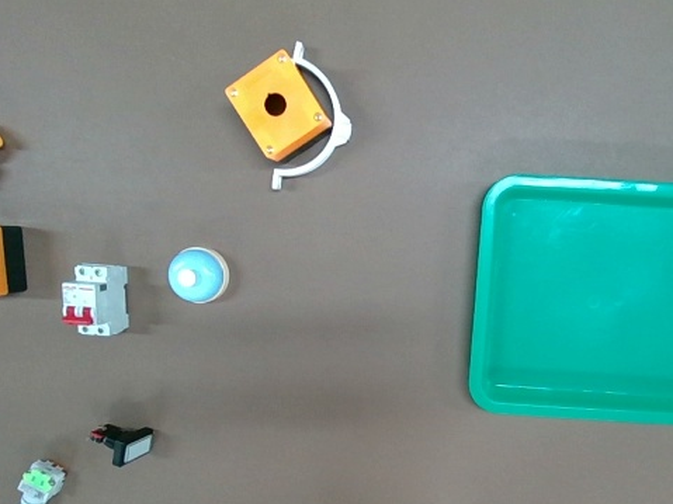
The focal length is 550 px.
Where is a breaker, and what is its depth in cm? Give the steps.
Location: (96, 303)
Edges: (95, 264), (95, 334)
Size in pixels = 334 − 264 = 70 px
Actual size ≈ 7.7 cm
Depth = focal length × actual size ÷ size in pixels = 550 × 7.7 ÷ 70 = 60.5 cm
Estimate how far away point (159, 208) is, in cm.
61.6
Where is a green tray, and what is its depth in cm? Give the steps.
Location: (630, 296)
Edges: (626, 419), (640, 183)
Size in pixels = √((640 − 626)² + (419 − 183)²) = 236 px
Actual size ≈ 26.0 cm
Depth = focal length × actual size ÷ size in pixels = 550 × 26.0 ÷ 236 = 60.6 cm
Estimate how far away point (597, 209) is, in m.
0.597
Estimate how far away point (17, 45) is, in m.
0.586
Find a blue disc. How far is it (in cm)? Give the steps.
Location: (198, 271)
Edges: (169, 275), (228, 275)
Size in pixels = 228 − 169 = 59 px
Actual size ≈ 6.2 cm
Depth = focal length × actual size ÷ size in pixels = 550 × 6.2 ÷ 59 = 57.8 cm
